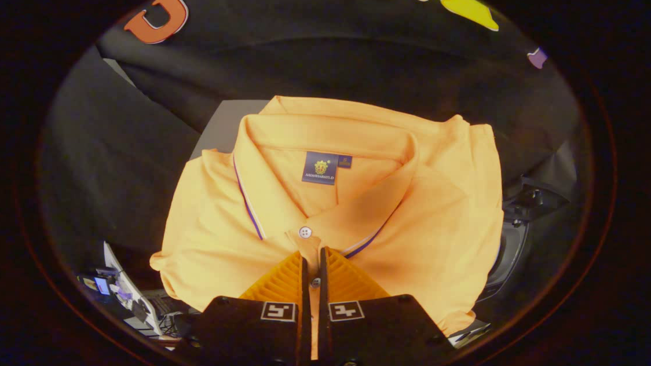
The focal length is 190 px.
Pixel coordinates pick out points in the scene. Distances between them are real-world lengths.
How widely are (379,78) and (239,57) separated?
0.429m

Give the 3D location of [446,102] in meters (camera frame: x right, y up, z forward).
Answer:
(0.407, 0.302, 0.464)

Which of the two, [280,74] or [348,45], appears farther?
[280,74]

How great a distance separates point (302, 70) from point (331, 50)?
13.0 centimetres

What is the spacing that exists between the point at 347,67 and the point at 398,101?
0.214 meters

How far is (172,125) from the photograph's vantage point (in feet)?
1.954

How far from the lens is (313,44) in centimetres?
34.9

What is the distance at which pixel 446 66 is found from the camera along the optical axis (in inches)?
12.85

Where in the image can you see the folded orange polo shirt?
(346, 198)

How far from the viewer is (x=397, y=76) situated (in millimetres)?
422

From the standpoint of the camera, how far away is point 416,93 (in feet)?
1.546

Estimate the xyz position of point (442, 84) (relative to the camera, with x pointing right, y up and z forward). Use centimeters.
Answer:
(35.8, 33.4, 39.9)

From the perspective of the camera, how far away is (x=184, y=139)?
71.2cm

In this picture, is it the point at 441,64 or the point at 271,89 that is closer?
the point at 441,64

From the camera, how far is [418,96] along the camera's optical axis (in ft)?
1.574

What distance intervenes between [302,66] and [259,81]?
0.176 metres

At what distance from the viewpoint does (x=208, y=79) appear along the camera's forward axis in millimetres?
475
